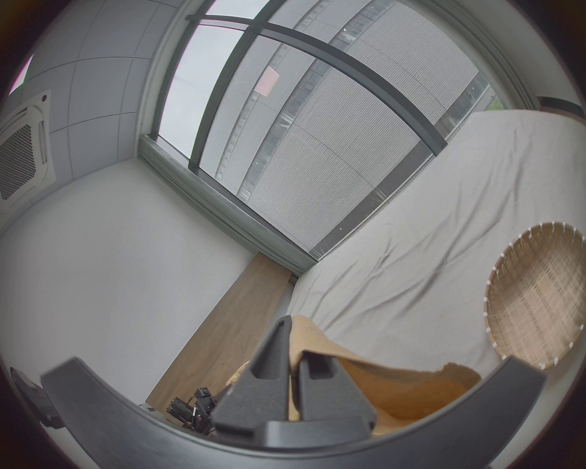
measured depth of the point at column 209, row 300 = 41.5 in
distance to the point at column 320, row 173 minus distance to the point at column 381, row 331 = 28.7 in
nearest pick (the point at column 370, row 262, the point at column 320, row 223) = the point at column 370, row 262
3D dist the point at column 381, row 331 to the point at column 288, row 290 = 45.9 in
